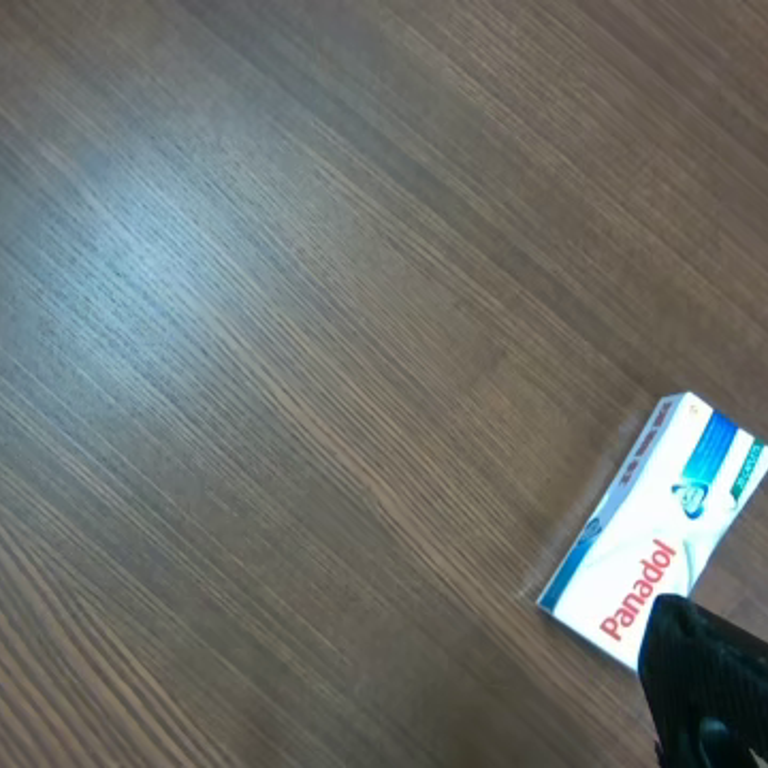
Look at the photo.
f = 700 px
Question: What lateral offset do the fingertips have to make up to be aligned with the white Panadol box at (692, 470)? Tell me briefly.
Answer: Approximately 17.1 centimetres to the right.

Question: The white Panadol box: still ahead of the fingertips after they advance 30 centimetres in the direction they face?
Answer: No.

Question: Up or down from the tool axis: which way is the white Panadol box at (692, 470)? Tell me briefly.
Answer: You'd move down.

